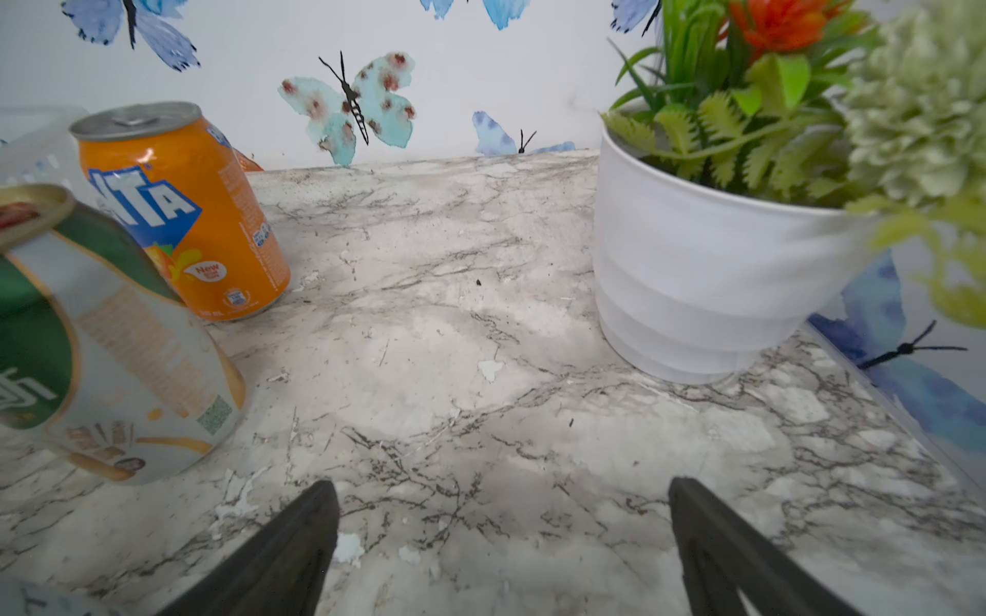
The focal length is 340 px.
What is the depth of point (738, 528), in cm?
7.0
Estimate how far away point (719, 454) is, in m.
0.17
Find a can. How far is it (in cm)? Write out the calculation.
Pixel: (121, 386)
Opposite edges: (122, 229), (122, 482)
Size in the image = 482 - 229 = 253 px
True size ≈ 10.3 cm
Distance from the camera = focal length × true size / size in the image = 340 × 10.3 / 253 = 13.8 cm
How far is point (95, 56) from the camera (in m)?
0.35
